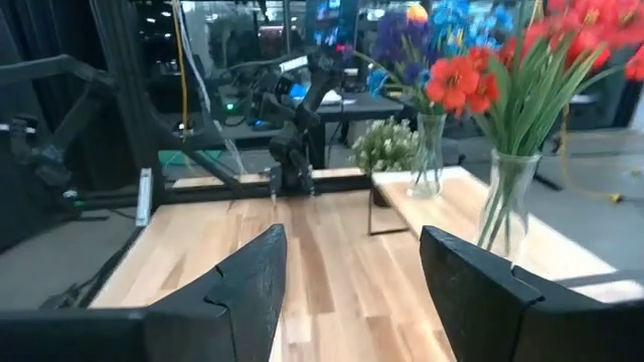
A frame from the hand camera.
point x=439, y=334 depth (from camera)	48 cm
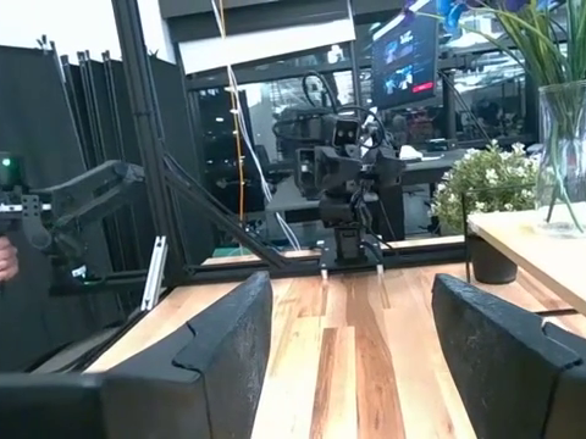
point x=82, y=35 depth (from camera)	266 cm
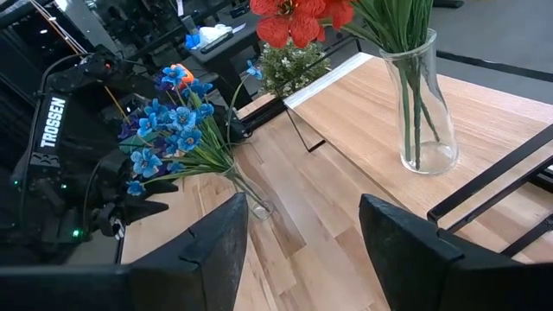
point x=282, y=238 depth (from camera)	51 cm
